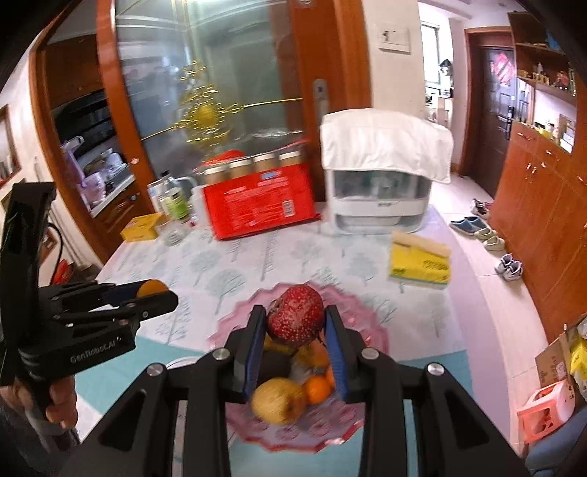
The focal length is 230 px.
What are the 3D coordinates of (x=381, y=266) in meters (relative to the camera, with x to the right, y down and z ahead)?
(0.197, 0.031, 0.479)

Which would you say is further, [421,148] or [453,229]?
[453,229]

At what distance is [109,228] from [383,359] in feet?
5.911

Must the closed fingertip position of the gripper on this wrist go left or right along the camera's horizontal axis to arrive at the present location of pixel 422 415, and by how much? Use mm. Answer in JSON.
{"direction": "right", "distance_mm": 41}

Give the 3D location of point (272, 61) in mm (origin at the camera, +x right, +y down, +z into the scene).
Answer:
(-63, -544, 462)

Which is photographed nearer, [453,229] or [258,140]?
[258,140]

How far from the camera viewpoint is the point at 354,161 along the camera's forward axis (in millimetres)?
403

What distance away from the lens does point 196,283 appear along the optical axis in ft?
1.675

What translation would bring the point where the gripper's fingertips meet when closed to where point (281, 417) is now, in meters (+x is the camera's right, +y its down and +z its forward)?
(-0.017, 0.168, 0.095)

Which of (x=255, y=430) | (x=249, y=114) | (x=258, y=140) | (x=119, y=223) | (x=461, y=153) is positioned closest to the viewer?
(x=255, y=430)

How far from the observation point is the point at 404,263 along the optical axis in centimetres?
41.1

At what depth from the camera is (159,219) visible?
0.699 metres

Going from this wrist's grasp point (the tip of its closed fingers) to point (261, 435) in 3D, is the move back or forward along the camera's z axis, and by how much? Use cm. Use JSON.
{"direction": "forward", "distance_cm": 8.7}

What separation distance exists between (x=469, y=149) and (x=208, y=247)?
3.279m

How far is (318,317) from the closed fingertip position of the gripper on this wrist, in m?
0.026

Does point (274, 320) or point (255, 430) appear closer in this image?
point (274, 320)

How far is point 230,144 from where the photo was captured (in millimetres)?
637

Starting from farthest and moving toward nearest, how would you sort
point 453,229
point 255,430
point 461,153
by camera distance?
point 461,153, point 453,229, point 255,430

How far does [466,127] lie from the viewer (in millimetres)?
1888

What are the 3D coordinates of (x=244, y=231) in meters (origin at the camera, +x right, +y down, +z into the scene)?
(-0.134, -0.057, 0.588)

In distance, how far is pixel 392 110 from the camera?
47.6 cm

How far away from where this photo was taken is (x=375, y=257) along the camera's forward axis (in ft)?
1.645

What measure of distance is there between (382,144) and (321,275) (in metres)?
0.305

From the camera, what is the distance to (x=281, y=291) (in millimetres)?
389

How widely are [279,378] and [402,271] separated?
0.308m

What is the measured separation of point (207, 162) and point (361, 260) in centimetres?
47.5

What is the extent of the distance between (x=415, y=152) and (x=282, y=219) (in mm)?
371
